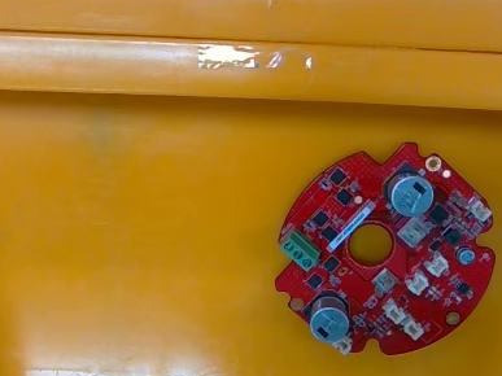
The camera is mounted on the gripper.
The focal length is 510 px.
Q: how far away is the round red circuit board at (387, 250) from the camera in this shot
A: Approx. 226 mm.
Q: Not the length, the width: how wide is the round red circuit board at (387, 250)?
A: Approx. 88 mm.
